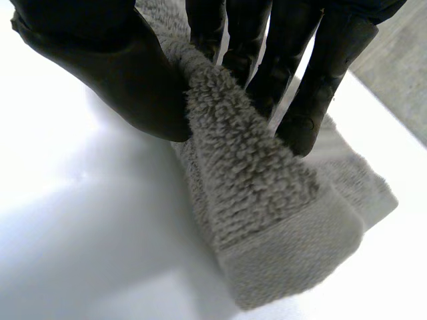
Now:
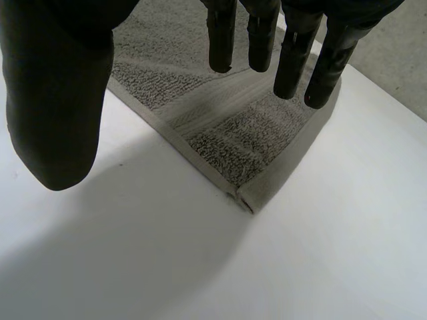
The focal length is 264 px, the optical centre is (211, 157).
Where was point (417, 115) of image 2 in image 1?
out of view
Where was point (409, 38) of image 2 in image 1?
out of view
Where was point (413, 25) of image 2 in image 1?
out of view
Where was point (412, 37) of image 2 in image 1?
out of view
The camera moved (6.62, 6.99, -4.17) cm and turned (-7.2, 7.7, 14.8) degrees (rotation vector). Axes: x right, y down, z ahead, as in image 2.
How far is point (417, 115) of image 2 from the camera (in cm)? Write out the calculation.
In image 1: out of view, so can't triangulate
Estimated depth ≈ 54.4 cm
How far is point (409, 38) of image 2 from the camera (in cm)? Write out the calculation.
In image 1: out of view, so can't triangulate
Estimated depth ≈ 51.1 cm
